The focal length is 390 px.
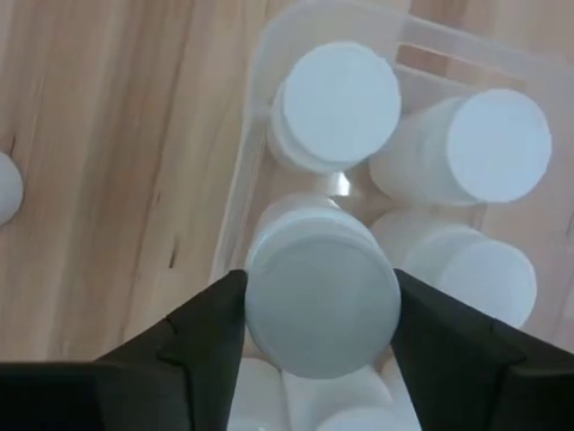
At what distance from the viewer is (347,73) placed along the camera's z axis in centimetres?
11.6

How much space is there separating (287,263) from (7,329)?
175 mm

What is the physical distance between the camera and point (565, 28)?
0.646 ft

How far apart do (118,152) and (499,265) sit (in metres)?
0.16

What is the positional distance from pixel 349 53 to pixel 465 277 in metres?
0.08

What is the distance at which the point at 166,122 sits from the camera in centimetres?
18.2

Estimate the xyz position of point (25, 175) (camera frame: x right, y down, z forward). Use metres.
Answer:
(-0.122, -0.019, 0.178)

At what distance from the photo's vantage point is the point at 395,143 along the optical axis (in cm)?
15.8

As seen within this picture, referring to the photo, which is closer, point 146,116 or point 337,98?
point 337,98

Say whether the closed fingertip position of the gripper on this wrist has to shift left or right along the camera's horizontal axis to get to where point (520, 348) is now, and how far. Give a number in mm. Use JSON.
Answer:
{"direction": "right", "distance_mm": 29}

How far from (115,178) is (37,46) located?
68mm

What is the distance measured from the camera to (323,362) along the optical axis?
9.0cm

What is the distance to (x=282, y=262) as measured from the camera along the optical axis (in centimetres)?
8.6

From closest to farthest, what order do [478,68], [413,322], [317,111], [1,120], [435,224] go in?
[413,322]
[317,111]
[435,224]
[1,120]
[478,68]

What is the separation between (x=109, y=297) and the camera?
0.19 metres

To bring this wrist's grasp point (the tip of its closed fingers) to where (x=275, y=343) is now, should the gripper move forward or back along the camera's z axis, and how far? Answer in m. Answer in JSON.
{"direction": "back", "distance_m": 0.020}

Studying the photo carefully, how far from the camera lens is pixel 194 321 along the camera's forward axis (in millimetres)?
72

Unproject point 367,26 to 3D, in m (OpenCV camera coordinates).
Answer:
(0.039, -0.090, 0.187)

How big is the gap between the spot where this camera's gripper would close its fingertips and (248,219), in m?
0.09

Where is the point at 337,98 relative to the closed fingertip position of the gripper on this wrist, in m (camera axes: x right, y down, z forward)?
(0.007, -0.054, 0.007)

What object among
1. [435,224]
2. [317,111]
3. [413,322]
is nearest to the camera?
[413,322]

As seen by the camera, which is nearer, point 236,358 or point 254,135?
point 236,358

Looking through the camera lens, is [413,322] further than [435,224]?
No

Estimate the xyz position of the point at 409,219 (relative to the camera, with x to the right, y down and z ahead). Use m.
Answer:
(0.055, 0.002, 0.175)

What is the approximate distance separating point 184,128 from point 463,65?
14.0cm

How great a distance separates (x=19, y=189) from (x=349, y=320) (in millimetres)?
168

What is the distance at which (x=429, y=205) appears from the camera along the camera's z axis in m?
0.20
